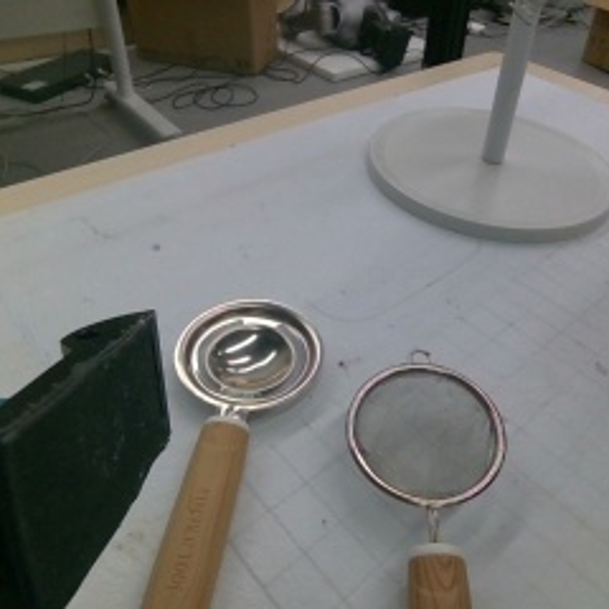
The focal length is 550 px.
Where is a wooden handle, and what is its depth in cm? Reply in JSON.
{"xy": [199, 526], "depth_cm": 20.4}
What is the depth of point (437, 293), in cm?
34.6
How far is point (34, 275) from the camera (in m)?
0.328
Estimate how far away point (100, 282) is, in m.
0.327
